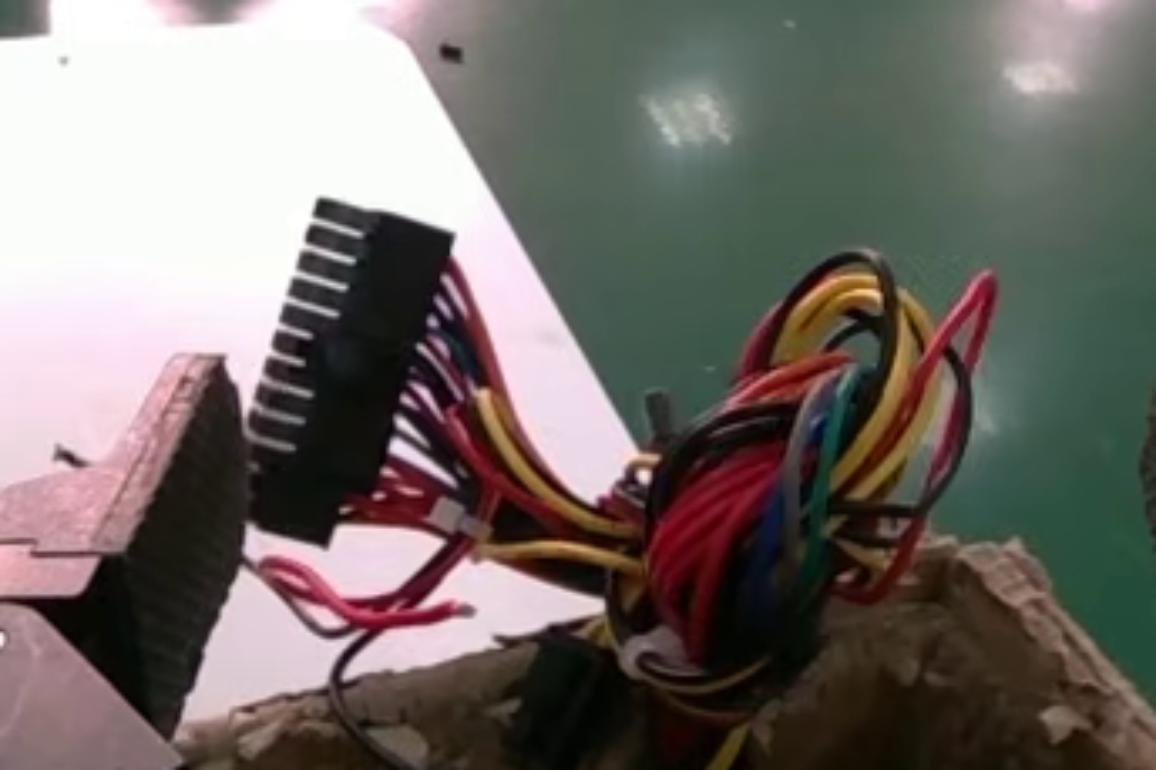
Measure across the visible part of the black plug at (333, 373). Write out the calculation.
Real size ~ 2.1 cm
Opposite edges: (269, 353), (403, 396)
Size in pixels = sqrt((403 - 269)**2 + (396 - 353)**2) = 141 px
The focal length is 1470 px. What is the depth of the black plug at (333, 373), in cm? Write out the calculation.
Depth = focal length * real size / size in pixels = 1470 * 2.1 / 141 = 21.9 cm
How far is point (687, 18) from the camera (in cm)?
252.2
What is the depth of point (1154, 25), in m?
2.77
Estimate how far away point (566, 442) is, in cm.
62.0
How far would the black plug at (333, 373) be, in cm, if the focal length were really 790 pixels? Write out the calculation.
Depth = focal length * real size / size in pixels = 790 * 2.1 / 141 = 11.8 cm
